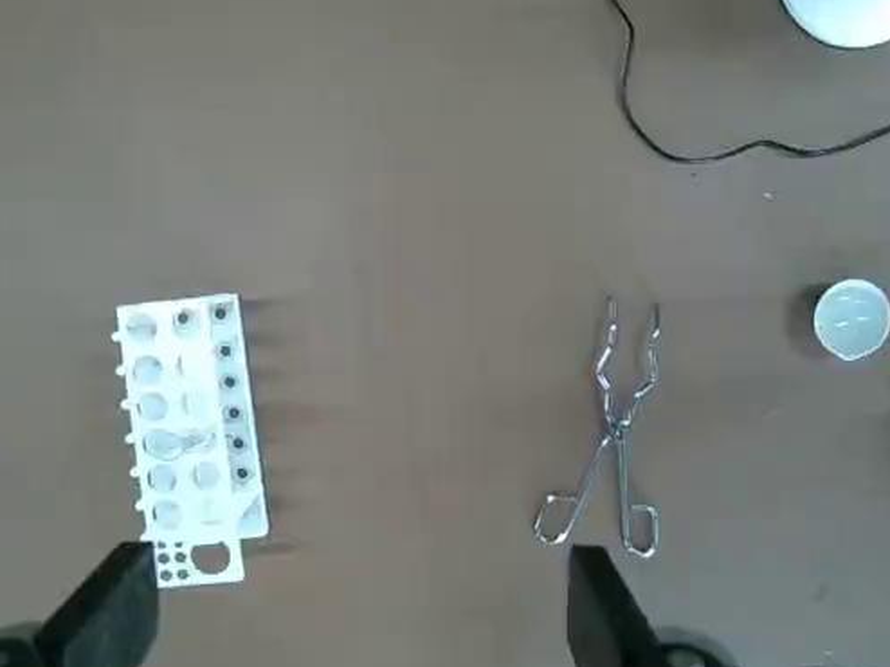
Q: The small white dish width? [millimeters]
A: About 66 millimetres.
